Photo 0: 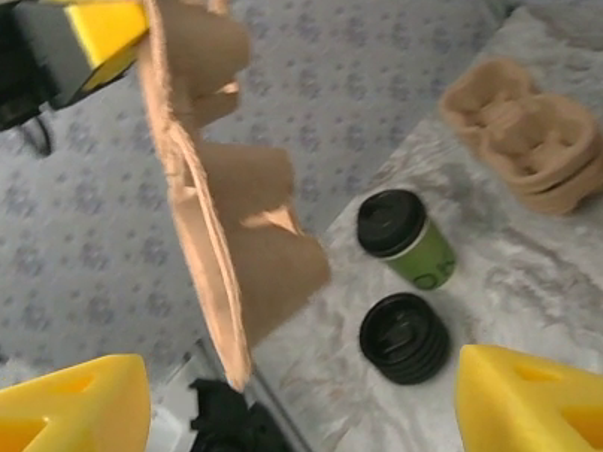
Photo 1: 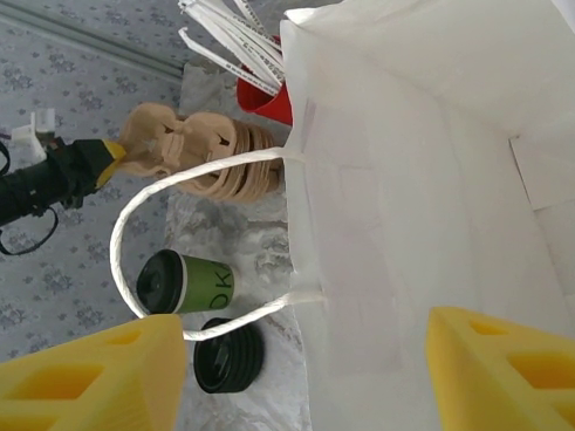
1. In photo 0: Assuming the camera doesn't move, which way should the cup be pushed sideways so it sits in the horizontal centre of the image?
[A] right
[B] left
[B] left
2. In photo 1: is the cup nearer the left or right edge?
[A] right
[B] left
[B] left
